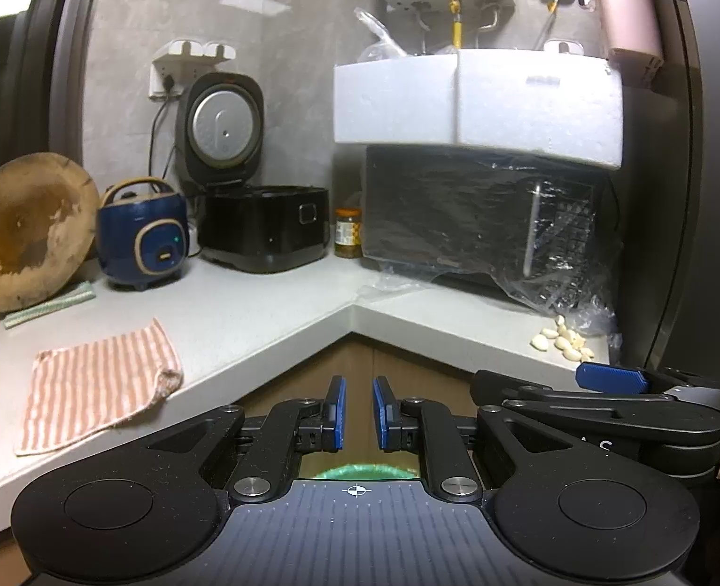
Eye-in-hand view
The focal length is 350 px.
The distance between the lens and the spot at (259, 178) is 108.5 centimeters.
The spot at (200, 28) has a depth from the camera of 74.4 centimeters.
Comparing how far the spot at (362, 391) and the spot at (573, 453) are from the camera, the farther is the spot at (362, 391).
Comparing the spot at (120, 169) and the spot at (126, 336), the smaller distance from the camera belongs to the spot at (126, 336).
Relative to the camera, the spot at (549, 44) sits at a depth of 65.5 centimeters.
